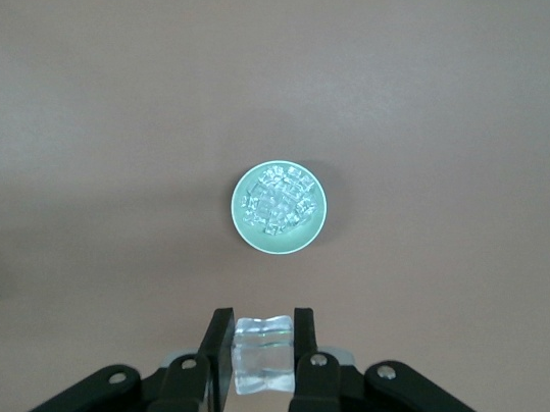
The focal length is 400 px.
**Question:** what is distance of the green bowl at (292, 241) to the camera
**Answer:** ~58.0 centimeters.

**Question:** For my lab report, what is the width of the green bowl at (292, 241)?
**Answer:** ~13.5 centimeters.

